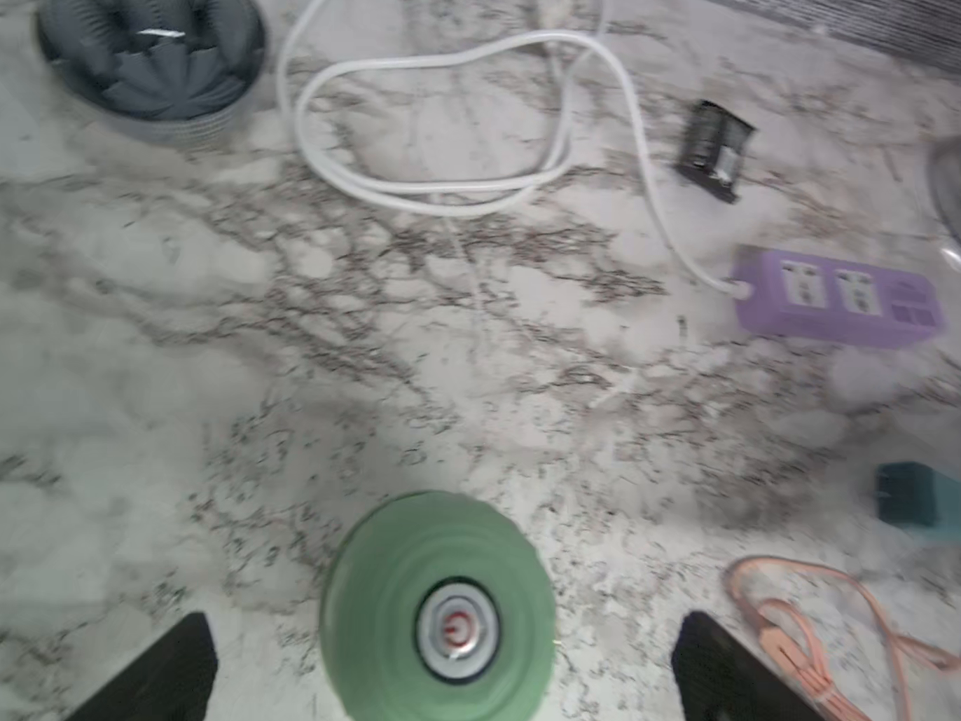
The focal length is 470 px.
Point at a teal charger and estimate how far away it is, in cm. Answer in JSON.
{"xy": [920, 506], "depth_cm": 31.0}
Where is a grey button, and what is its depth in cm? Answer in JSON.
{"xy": [455, 633], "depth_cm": 14.2}
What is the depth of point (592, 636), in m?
0.263
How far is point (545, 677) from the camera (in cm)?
15.2
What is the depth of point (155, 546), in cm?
23.2
